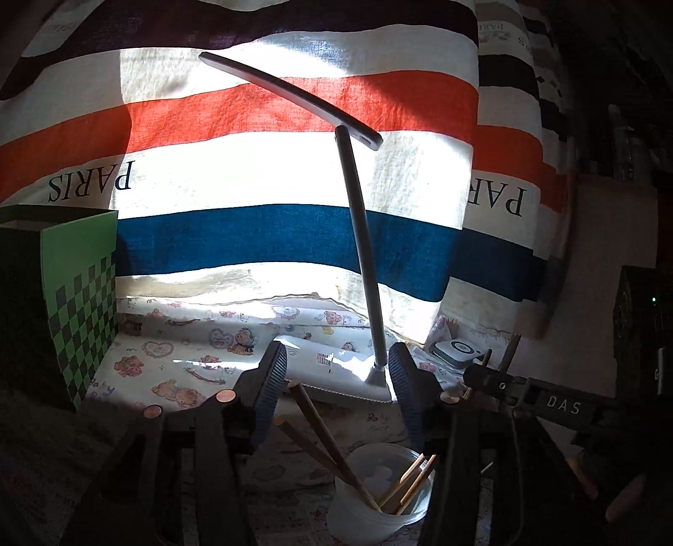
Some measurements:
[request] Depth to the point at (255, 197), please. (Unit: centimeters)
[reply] ~24.2 cm.
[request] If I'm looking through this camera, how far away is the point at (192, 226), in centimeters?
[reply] ~23.1 cm.
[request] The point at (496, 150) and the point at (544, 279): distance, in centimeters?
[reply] ~19.5 cm.
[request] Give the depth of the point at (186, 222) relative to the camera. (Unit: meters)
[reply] ~0.229 m.
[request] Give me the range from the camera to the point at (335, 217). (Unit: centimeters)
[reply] ~25.5 cm.
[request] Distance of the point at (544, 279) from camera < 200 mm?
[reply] No.
